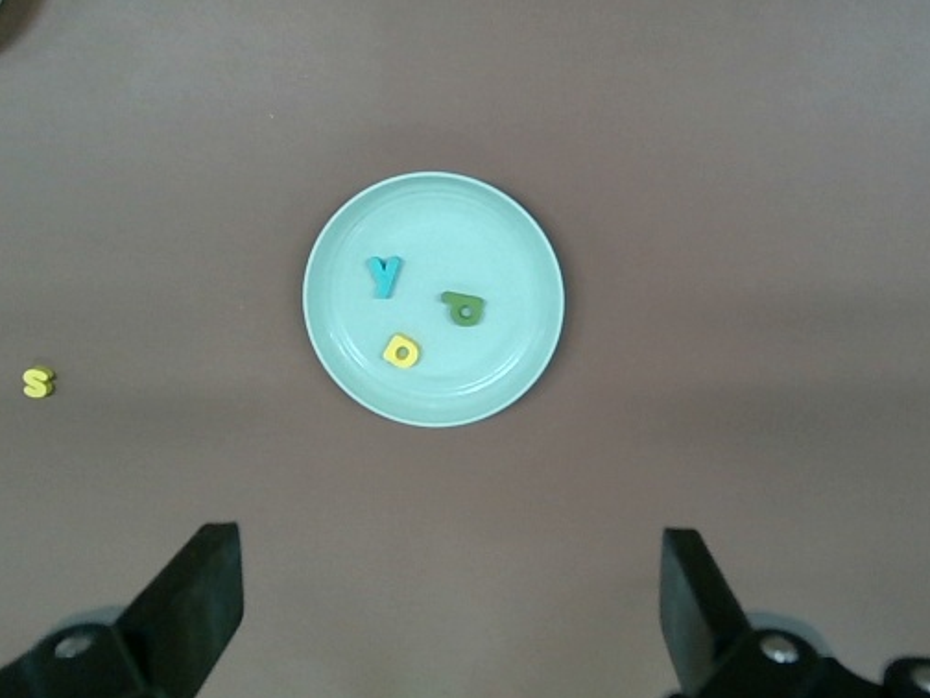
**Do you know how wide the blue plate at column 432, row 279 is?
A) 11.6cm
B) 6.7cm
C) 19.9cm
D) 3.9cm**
C

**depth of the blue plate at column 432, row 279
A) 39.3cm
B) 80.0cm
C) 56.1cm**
C

